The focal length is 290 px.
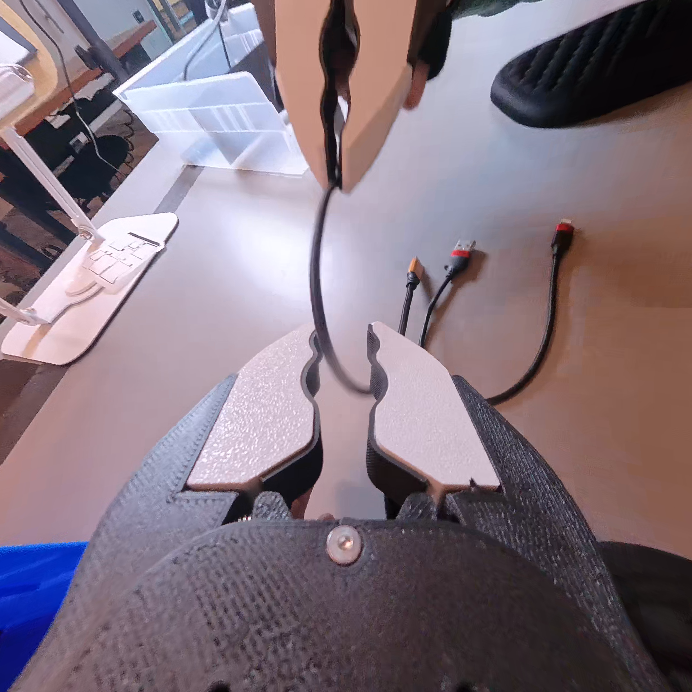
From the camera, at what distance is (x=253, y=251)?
301 millimetres

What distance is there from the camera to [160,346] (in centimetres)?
27.1

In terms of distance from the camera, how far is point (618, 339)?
0.161 meters

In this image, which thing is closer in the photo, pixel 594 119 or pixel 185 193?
pixel 594 119

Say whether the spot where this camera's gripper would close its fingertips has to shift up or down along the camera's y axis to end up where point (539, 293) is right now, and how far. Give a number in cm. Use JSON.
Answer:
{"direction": "up", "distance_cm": 2.5}

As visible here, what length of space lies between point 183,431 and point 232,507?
0.087 feet

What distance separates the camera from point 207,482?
0.063 m

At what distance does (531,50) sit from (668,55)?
0.114 m

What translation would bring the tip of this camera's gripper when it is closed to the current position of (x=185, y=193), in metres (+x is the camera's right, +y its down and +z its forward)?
(-0.230, -0.209, 0.272)

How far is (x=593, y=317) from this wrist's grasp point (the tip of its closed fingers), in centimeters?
14.9

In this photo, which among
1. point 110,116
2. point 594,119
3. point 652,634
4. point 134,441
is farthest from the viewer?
point 110,116

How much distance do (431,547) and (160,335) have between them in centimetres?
30.3

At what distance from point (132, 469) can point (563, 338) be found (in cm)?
30.3

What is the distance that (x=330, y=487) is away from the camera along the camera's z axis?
0.552 ft

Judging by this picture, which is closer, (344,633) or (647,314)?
(344,633)

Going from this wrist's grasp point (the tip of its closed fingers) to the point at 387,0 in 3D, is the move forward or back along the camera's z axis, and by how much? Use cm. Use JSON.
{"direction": "back", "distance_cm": 2.7}

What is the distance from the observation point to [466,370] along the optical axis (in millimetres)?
178

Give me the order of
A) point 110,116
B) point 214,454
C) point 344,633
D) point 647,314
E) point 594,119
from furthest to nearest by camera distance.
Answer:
point 110,116, point 594,119, point 647,314, point 214,454, point 344,633

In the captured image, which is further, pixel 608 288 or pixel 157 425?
pixel 157 425

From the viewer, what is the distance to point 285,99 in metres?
0.135

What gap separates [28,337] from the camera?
339 mm

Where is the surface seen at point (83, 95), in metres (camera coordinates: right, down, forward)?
(-1.362, -1.303, 1.509)

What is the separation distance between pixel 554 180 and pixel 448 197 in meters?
0.079

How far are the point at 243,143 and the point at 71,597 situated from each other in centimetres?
41.3

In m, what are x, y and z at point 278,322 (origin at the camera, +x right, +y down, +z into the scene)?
(-0.057, -0.019, 0.243)

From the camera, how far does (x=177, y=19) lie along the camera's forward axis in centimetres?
463.9

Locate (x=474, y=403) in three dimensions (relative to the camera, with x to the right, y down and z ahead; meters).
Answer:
(0.037, 0.017, 0.084)
